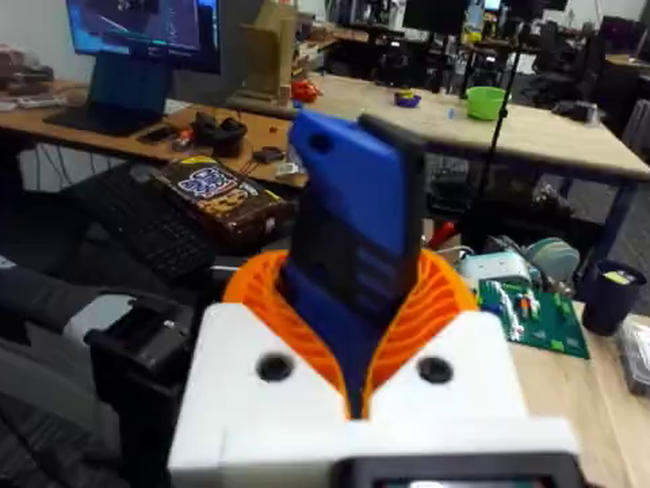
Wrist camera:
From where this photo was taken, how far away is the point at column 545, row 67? 632.2 cm.
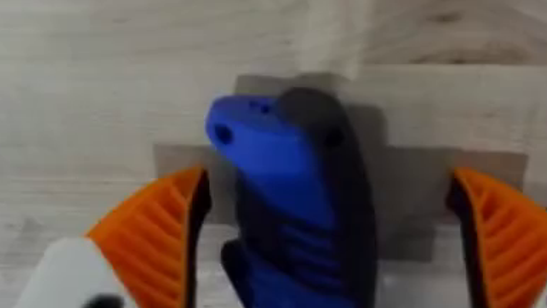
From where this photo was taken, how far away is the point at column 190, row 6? 18.0 cm.
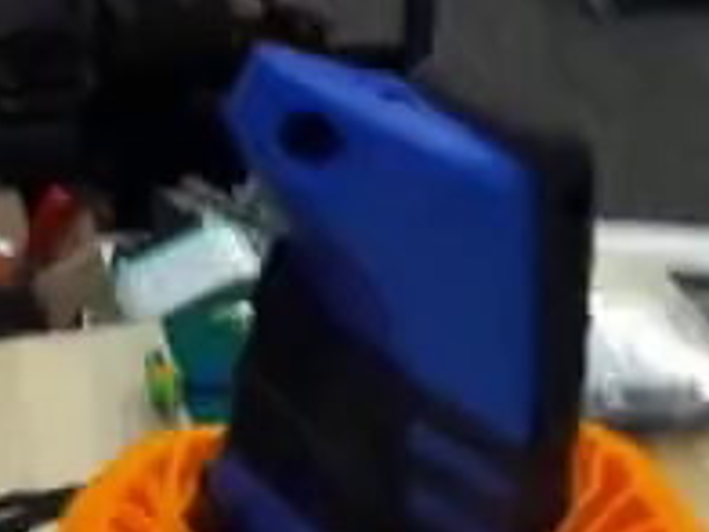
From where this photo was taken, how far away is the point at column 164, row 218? 130.7 cm.
